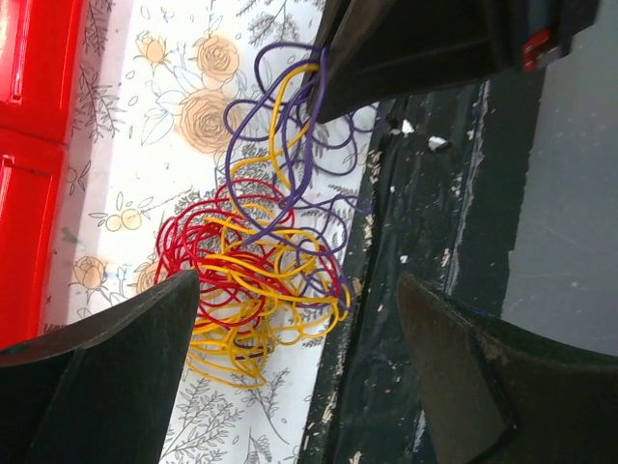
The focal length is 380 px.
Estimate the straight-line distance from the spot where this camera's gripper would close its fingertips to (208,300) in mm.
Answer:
110

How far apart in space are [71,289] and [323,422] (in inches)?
7.59

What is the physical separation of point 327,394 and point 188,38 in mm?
260

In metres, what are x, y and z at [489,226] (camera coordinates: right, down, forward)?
(0.149, -0.007, 0.298)

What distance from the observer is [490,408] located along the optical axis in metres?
0.078

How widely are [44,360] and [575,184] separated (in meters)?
0.387

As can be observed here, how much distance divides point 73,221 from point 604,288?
422 millimetres

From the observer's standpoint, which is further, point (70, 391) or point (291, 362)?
point (291, 362)

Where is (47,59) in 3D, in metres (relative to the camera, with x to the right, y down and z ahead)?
(-0.122, -0.085, 0.180)

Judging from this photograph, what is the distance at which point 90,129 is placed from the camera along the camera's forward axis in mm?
220

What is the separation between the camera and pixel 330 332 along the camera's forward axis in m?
0.279

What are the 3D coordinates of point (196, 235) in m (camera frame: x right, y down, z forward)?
(-0.064, 0.000, 0.233)

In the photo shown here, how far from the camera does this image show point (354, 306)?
0.281m

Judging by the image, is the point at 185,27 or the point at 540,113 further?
the point at 540,113

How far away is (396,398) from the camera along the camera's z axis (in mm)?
282

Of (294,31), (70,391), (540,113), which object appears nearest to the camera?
(70,391)

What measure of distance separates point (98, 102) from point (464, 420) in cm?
24.0

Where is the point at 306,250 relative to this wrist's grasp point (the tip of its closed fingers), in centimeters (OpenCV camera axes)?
(0.5, -0.8, 10.5)

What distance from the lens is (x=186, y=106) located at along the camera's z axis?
0.771 feet

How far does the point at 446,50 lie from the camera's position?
0.137 metres

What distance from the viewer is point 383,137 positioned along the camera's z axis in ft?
0.919

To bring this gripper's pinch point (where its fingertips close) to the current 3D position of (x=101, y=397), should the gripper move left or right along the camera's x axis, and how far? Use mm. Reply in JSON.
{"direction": "left", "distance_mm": 40}

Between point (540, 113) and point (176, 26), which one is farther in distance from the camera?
point (540, 113)

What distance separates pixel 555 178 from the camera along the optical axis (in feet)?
1.038

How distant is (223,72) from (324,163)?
0.088m

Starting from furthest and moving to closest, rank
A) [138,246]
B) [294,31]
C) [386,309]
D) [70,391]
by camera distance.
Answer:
[386,309]
[294,31]
[138,246]
[70,391]

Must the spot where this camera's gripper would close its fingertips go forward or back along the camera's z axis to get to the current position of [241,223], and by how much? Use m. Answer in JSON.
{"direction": "forward", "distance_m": 0.094}
